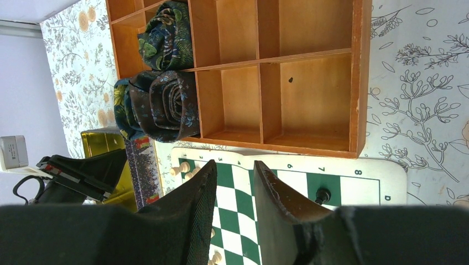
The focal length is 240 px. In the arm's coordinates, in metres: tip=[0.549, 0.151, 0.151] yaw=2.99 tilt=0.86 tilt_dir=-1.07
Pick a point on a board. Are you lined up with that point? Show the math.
Board: at (364, 181)
Where the gripper would land if lowered vertically: (309, 128)
Offset right in the picture ≈ 0.059 m
Offset up in the picture ≈ -0.050 m
Picture right, in the arm's axes = (cos(yaw), sin(yaw)) = (cos(2.99), sin(2.99)) = (-0.989, 0.151)
Picture up, in the arm's axes = (-sin(yaw), cos(yaw)) = (-0.151, -0.989)
Move = offset right * picture right + offset up * picture up = 0.059 * (-0.989, 0.151) + (-0.050) * (-0.151, -0.989) = (-0.051, 0.058) m
New position = tip + move = (0.549, 0.151) + (-0.051, 0.058) = (0.498, 0.209) m
Length of the move = sqrt((-0.051)^2 + 0.058^2) = 0.077 m
Lined up (within 0.02 m)? 0.077 >= 0.02, so no
